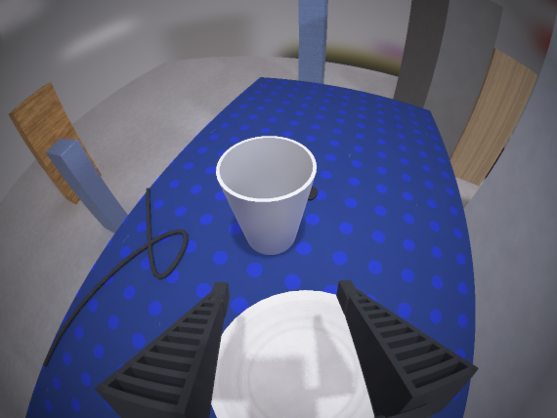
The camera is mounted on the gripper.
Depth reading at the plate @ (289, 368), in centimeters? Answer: 18.3cm
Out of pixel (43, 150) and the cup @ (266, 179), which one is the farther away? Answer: Pixel (43, 150)
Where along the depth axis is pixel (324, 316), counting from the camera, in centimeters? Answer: 20.9cm
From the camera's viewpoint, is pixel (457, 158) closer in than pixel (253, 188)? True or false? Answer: False
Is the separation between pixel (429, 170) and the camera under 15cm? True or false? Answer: False
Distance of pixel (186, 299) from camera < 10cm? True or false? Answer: False
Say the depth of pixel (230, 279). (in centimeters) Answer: 24.6cm
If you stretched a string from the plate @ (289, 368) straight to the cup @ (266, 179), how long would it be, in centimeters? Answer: 20.0cm
